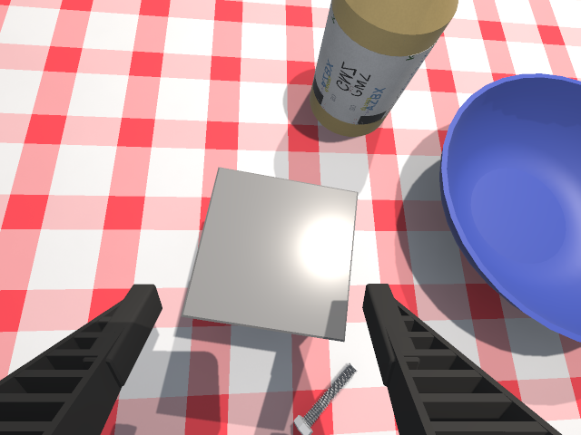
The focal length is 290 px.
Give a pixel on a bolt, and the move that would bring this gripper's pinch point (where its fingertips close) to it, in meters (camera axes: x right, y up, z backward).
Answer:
[323,402], offset (0.027, -0.071, -0.057)

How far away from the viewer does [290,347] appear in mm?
163

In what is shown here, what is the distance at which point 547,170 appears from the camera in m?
0.207

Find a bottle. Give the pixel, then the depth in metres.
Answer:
(372, 58), 0.141 metres

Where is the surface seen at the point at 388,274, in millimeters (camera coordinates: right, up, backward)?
(61, -35, -180)

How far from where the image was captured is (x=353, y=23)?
132mm

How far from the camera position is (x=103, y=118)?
0.629 feet

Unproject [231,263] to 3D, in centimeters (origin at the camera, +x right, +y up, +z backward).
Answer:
(-2.3, -1.8, -11.3)

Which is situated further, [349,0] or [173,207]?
[173,207]

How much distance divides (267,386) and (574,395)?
7.11 inches

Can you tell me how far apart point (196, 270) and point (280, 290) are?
33 mm

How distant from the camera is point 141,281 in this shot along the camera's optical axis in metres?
0.166

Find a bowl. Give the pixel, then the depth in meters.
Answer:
(520, 193), 0.201 meters

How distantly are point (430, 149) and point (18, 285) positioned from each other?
27.0 cm

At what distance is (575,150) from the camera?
19.9 centimetres

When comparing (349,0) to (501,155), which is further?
(501,155)

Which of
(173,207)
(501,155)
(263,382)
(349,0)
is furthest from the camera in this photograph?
(501,155)

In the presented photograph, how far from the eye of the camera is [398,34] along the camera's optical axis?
0.418 feet

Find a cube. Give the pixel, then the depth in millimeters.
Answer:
[274,256], 115 millimeters

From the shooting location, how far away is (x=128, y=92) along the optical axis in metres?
0.199

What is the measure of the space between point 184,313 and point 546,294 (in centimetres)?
20.3
